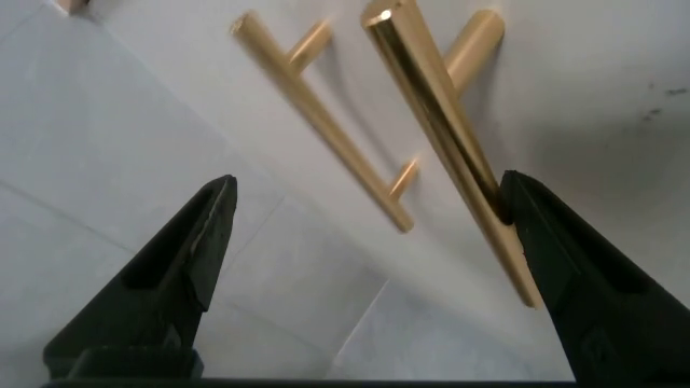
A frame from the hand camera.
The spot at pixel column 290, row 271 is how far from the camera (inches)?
26.2

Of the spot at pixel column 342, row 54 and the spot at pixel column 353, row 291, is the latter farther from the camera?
yep

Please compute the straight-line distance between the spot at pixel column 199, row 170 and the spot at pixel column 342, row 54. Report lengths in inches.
16.3

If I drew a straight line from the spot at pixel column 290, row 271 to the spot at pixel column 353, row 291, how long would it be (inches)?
7.1

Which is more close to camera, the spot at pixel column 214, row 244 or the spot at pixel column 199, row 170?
spot at pixel column 214, row 244

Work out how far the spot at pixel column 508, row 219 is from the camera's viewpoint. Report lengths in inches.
4.7

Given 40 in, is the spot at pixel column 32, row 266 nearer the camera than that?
yep

